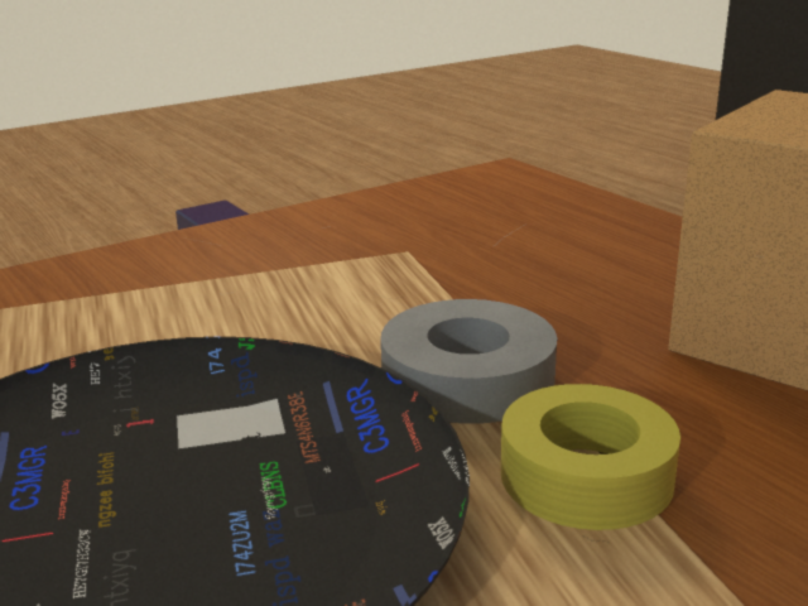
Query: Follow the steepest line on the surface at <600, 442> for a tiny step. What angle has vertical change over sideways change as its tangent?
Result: About 90 degrees.
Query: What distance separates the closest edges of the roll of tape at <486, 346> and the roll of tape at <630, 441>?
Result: About 0.6 in.
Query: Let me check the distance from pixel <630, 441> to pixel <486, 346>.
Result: About 3.4 in.
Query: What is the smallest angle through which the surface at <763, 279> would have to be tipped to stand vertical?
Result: About 0 degrees.
